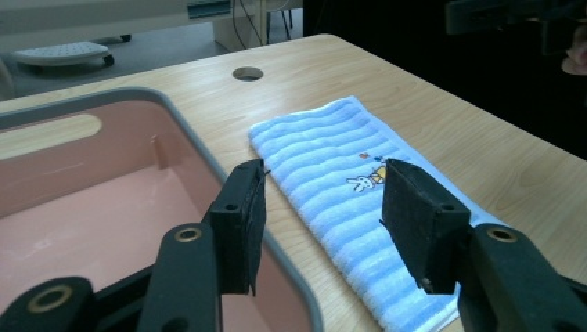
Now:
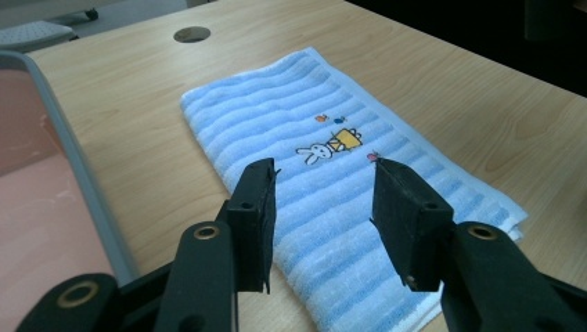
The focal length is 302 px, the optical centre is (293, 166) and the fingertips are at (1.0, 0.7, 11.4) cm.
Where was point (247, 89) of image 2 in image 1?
[303, 126]
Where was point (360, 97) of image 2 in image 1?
[394, 141]
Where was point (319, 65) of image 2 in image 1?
[360, 112]
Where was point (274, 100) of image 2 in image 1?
[325, 137]
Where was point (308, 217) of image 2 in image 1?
[361, 232]
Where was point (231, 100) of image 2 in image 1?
[291, 134]
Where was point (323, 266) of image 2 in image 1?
[376, 268]
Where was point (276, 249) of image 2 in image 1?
[337, 254]
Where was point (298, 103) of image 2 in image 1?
[344, 141]
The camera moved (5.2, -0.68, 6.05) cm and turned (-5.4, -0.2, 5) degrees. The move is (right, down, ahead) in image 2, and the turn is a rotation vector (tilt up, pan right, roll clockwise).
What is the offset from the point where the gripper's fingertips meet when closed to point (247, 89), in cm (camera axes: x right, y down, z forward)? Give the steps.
In image 1: (303, 126)
Lens distortion: small
Corrected for the turn = (303, 126) rotated by (5.4, 0.2, -5) degrees = (299, 96)
Disparity in x = 299 - 247 = 52 px
Pixels from centre = 299 - 293 = 6 px
Depth = (focal length * move right - pixels from centre * move ahead) / disparity = (302 * 5.2 - 6 * 6.05) / 52 = (1570.4 - 36.3) / 52 = 1534.1 / 52 = 29.5 cm
Right of the camera = (x - centre x) * depth / focal length = (247 - 293) * 29.5 / 302 = -4.5 cm
Down from the camera = (y - centre y) * depth / focal length = (89 - 166) * 29.5 / 302 = -7.5 cm
Offset = (right, down, depth) - fingertips = (-4.5, -7.5, 29.5) - (1.0, 0.7, 11.4) = (-5.5, -8.2, 18.1) cm
Would closing now pinch that exact spot? no
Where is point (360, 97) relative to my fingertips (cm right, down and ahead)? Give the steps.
In image 1: (394, 141)
Lens distortion: small
Corrected for the turn = (394, 141) rotated by (5.4, 0.2, -5) degrees = (393, 103)
Disparity in x = 393 - 360 = 33 px
Pixels from centre = 393 - 293 = 100 px
Depth = (focal length * move right - pixels from centre * move ahead) / disparity = (302 * 5.2 - 100 * 6.05) / 33 = (1570.4 - 605) / 33 = 965.4 / 33 = 29.3 cm
Right of the camera = (x - centre x) * depth / focal length = (360 - 293) * 29.3 / 302 = 6.5 cm
Down from the camera = (y - centre y) * depth / focal length = (97 - 166) * 29.3 / 302 = -6.7 cm
Offset = (right, down, depth) - fingertips = (6.5, -6.7, 29.3) - (1.0, 0.7, 11.4) = (5.5, -7.4, 17.9) cm
Would closing now pinch that exact spot? no
